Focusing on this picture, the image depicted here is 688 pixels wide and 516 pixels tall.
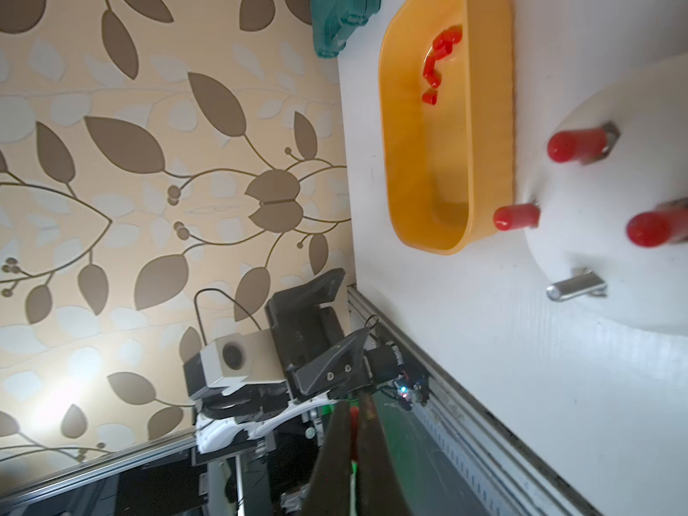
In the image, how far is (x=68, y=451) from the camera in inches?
28.43

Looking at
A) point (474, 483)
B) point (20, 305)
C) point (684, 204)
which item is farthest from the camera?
point (20, 305)

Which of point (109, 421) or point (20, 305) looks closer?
point (20, 305)

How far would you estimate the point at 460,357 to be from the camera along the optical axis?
0.41 meters

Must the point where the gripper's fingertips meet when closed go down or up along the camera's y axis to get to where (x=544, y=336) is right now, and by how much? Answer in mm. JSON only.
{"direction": "down", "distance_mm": 23}

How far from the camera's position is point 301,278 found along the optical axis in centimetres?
82.7

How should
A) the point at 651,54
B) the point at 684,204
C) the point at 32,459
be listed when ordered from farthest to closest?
the point at 32,459
the point at 651,54
the point at 684,204

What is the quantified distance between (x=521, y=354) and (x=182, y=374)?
796 mm

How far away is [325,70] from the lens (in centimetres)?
72.8

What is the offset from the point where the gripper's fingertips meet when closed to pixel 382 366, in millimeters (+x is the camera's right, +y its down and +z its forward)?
(73, 144, 461)

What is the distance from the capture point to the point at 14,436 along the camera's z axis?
0.68 m

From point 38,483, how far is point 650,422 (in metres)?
1.15

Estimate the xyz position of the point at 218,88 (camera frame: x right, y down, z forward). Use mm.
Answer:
(-286, -363, 658)

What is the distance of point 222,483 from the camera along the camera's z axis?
0.96m

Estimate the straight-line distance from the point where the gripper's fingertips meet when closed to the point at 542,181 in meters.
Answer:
0.13

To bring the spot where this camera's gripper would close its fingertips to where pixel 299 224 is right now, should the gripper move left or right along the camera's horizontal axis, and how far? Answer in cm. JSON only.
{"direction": "left", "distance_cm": 12.1}

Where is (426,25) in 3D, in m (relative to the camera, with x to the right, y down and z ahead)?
(0.094, -0.246, 0.320)

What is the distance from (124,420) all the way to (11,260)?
42.5cm

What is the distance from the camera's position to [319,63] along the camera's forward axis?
2.362 ft

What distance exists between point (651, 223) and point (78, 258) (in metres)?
0.87

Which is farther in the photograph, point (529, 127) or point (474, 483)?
point (474, 483)

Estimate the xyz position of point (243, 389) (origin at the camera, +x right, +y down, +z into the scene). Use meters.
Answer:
(-0.121, 0.147, 0.352)

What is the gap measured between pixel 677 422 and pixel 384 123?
376mm

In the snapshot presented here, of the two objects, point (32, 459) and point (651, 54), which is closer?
point (651, 54)

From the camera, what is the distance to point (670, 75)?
103mm

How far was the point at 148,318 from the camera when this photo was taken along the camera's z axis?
71.5 cm

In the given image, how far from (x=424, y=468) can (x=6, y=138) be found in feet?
3.31
